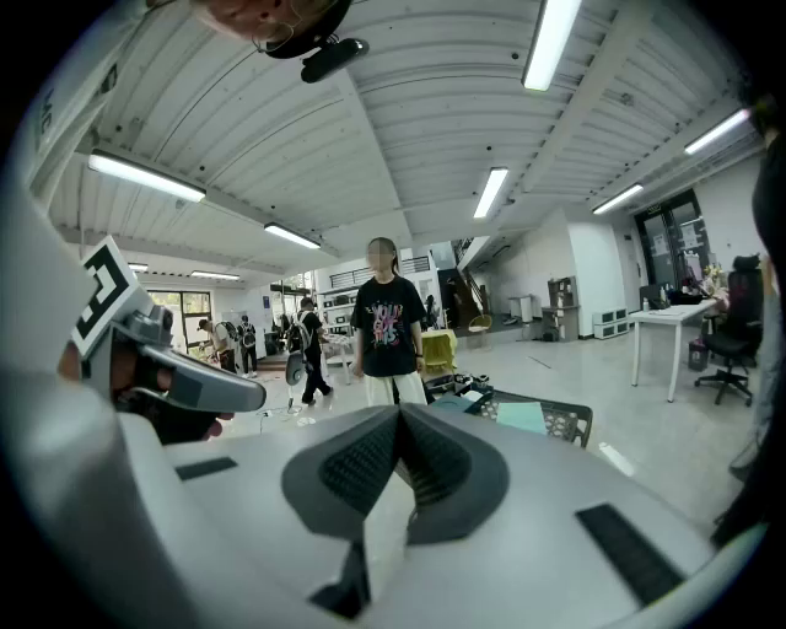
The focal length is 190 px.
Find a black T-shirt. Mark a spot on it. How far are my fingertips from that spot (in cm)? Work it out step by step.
Where the fingertips would meet: at (387, 400), depth: about 10.7 cm
Black T-shirt: at (391, 323), depth: about 117.8 cm
Ahead = object depth - fingertip depth = 117.8 - 10.7 = 107.1 cm
Right of the fingertips: about -4.2 cm
Down from the fingertips: about 1.7 cm
Total distance = sqrt(ahead^2 + right^2 + down^2) = sqrt(107.1^2 + (-4.2)^2 + 1.7^2) = 107.2 cm
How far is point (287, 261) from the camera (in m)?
4.578
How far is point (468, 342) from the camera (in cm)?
425.6
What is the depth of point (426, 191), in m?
2.654
